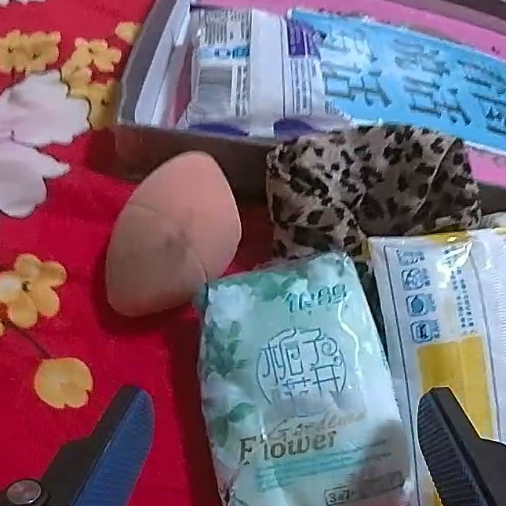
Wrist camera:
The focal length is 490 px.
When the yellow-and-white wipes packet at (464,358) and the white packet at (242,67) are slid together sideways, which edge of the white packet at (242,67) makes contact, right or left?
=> Right
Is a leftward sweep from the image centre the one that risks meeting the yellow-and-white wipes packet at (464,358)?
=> No
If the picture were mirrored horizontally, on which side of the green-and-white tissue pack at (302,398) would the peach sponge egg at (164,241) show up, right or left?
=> Right
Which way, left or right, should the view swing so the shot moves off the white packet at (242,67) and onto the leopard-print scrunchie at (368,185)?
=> Right
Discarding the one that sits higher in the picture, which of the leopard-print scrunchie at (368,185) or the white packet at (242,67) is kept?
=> The leopard-print scrunchie
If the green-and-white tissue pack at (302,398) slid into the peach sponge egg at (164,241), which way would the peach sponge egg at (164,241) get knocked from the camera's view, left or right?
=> Left
